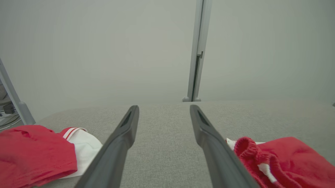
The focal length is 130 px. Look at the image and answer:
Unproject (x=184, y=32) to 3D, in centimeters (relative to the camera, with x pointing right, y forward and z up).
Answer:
(8.5, 62.2, 33.6)

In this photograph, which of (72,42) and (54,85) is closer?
(72,42)

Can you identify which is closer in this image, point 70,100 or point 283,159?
point 283,159

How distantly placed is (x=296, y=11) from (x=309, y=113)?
557 mm

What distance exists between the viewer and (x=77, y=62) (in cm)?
64.4

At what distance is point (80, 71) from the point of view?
664mm

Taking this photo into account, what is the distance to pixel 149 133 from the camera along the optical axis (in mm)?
294

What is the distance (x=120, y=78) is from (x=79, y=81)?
0.224 metres

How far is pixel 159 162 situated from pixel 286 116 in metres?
0.390

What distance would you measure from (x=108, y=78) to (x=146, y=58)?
232 millimetres

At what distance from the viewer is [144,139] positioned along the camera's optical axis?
0.275 m

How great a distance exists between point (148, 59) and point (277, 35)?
682 millimetres

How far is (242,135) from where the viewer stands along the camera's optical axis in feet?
0.944

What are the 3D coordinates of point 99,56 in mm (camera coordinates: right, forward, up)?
(-343, 639, 224)

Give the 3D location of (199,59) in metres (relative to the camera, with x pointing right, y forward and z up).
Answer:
(0.175, 0.681, 0.219)

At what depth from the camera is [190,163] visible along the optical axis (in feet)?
0.735

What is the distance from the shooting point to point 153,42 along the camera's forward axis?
2.072 feet

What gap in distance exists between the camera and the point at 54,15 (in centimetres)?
54.2

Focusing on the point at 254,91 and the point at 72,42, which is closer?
the point at 72,42

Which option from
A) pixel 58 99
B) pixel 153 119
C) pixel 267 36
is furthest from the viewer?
pixel 58 99

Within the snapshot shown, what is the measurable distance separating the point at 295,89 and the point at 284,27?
0.416m

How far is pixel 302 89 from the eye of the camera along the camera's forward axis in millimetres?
790

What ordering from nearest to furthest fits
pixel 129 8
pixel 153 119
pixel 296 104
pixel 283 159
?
pixel 283 159 < pixel 153 119 < pixel 296 104 < pixel 129 8
